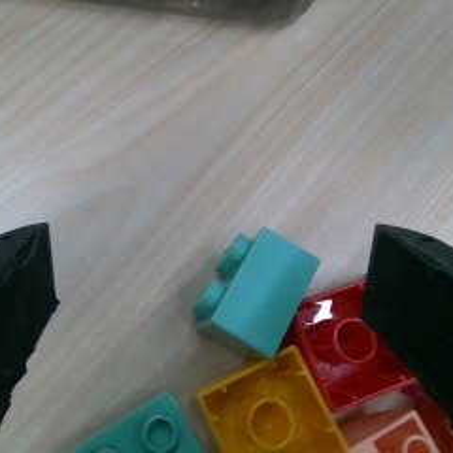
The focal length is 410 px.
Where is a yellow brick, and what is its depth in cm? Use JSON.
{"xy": [265, 412], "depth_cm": 11.4}
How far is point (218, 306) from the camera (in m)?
0.111
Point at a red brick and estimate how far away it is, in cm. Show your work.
Position in the image: (344, 344)
Endpoints: (315, 295), (366, 398)
Span in pixels = √((366 - 315)² + (398 - 295)²) = 115 px
Actual span ≈ 3.2 cm
Distance = focal length · actual span / span in pixels = 410 · 3.2 / 115 = 11.4 cm
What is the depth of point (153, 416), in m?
0.108
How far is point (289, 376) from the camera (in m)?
0.117
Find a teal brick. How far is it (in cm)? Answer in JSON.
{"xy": [255, 287], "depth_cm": 11.2}
